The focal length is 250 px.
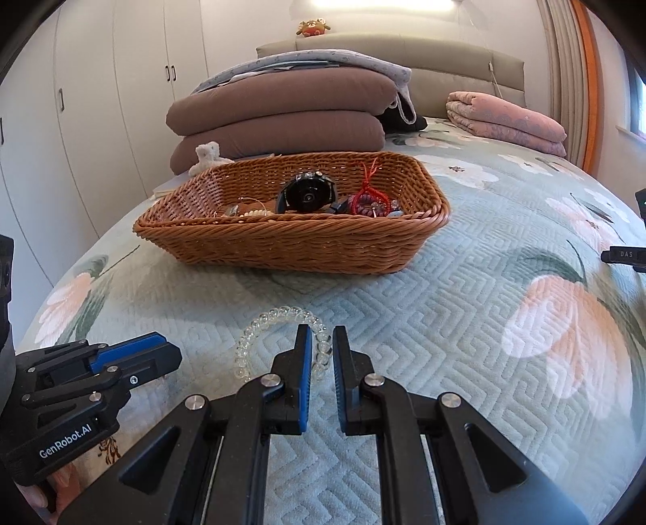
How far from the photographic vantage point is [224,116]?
0.520 m

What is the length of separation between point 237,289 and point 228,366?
7.4 cm

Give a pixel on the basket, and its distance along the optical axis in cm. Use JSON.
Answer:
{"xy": [291, 242], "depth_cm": 17.4}

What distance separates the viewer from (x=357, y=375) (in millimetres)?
84

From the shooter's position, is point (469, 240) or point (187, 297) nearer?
point (187, 297)

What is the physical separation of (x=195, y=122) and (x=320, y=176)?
1.826 ft

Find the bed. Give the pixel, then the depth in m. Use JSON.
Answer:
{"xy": [464, 323], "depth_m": 0.152}

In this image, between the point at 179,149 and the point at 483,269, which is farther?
the point at 179,149

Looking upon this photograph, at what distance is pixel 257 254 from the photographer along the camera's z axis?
0.194m

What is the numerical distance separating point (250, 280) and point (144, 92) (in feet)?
5.246

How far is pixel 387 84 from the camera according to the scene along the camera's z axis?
1.512ft

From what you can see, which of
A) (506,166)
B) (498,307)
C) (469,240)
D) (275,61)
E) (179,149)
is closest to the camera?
(498,307)

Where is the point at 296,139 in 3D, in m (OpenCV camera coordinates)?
(-0.062, -0.312, 0.539)

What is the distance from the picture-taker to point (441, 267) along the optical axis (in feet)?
0.659

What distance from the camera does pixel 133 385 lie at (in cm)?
9.5

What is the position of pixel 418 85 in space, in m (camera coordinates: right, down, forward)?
(0.604, -1.146, 1.145)

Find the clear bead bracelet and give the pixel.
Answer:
(279, 315)

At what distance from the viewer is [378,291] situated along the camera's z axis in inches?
7.40

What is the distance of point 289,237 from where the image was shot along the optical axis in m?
0.163

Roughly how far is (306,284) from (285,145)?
477 mm
